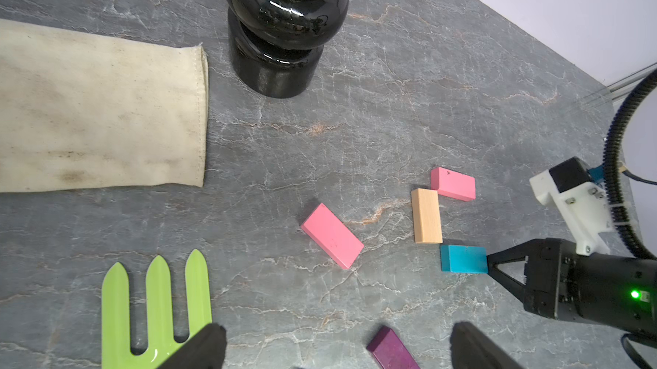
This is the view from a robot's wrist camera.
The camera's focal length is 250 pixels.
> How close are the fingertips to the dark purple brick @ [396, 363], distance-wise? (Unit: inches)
7.2 inches.
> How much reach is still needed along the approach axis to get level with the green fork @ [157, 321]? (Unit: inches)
2.5 inches.
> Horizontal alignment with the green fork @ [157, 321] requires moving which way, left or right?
Left.
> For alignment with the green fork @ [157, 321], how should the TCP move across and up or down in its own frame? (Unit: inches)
Left: 5.2 inches; down: 2.9 inches.
